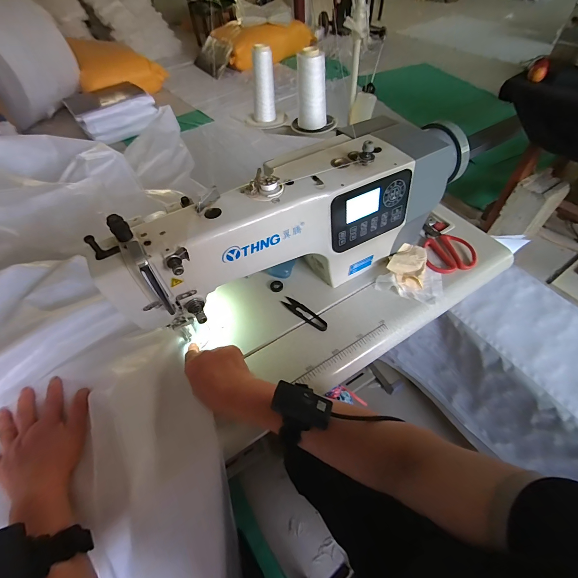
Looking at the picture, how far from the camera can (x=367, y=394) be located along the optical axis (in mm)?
1214

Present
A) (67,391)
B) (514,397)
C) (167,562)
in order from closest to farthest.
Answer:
(167,562) < (67,391) < (514,397)

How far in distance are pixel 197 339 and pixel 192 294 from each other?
0.152 metres

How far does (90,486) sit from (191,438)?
0.430ft

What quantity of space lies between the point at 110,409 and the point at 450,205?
1.940 m

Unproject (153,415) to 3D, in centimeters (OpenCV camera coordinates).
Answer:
(-18.9, 17.6, 43.9)

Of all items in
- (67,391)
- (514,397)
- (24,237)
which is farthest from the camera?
(24,237)

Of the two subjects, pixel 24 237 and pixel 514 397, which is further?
pixel 24 237

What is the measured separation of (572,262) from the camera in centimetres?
147.1

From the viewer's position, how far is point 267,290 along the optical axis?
1.931 feet

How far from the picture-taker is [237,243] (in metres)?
0.388

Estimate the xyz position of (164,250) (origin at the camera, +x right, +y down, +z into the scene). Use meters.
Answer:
(-0.143, -0.045, 0.348)

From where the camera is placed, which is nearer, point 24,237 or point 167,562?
point 167,562

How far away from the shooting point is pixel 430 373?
0.914 metres

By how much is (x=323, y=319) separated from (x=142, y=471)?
0.338 m

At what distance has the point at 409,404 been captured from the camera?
1.126 m

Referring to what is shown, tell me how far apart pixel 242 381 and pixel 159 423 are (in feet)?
0.422

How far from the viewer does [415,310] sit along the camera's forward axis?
546 millimetres

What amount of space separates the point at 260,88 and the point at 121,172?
37.86 inches

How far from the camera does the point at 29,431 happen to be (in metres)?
0.436

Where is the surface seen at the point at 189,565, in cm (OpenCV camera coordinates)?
(-12.2, 34.0, 39.5)

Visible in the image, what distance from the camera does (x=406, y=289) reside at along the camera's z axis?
1.858ft
